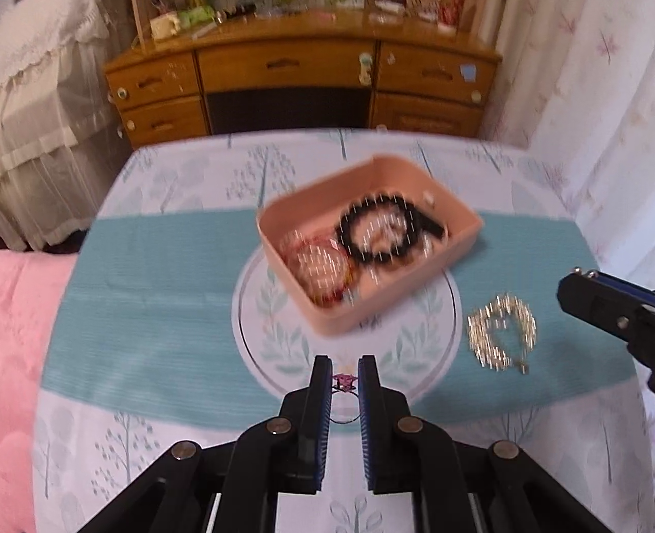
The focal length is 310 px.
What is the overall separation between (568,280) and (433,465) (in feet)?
0.359

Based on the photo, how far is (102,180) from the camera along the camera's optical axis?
3.015 ft

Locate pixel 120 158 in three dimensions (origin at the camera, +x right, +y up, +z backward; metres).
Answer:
(-0.790, 0.415, -0.953)

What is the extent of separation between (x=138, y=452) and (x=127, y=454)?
0.040 feet

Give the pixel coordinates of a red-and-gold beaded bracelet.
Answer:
(321, 267)

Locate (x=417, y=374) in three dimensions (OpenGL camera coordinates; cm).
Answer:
(7.1, -8.6, -23.3)

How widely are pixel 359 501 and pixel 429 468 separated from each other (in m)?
0.169

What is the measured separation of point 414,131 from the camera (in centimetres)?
86.5

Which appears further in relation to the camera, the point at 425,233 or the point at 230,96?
the point at 230,96

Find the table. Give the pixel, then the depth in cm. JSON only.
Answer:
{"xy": [161, 285], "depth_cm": 28.2}

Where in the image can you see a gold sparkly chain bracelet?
(503, 331)

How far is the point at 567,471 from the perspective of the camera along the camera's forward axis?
0.550 ft

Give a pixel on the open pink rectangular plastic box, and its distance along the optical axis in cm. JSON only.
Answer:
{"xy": [339, 318], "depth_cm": 22.6}

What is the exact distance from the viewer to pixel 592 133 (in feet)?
1.249

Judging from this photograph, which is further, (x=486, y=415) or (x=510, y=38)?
(x=510, y=38)

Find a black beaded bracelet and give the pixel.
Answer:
(354, 229)

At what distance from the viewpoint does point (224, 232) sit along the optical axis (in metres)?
0.319

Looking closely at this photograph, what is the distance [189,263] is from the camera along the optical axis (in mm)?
296

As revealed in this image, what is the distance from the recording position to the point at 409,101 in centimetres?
78.3

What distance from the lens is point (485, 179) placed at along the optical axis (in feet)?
1.234

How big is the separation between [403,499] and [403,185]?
1.012 feet

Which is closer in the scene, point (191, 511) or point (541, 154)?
point (191, 511)
